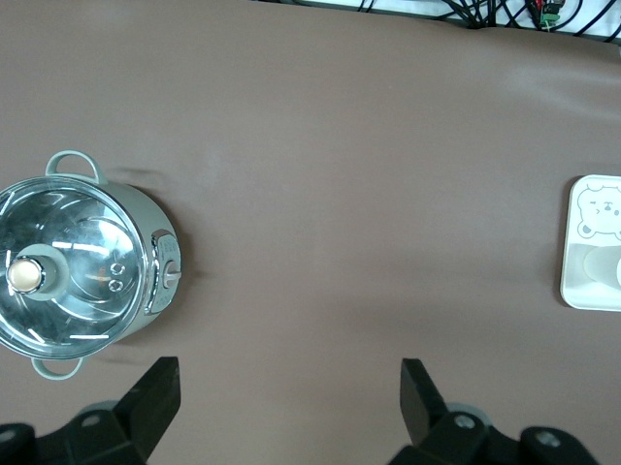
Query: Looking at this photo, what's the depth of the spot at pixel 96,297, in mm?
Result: Approximately 557 mm
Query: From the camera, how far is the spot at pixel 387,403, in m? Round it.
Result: Approximately 0.63 m
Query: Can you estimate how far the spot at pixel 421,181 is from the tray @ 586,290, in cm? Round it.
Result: Approximately 33 cm
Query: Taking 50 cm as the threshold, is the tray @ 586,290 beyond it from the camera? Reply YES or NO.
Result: YES
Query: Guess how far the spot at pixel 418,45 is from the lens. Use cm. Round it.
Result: Approximately 61 cm
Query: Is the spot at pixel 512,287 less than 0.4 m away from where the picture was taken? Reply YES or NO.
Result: NO
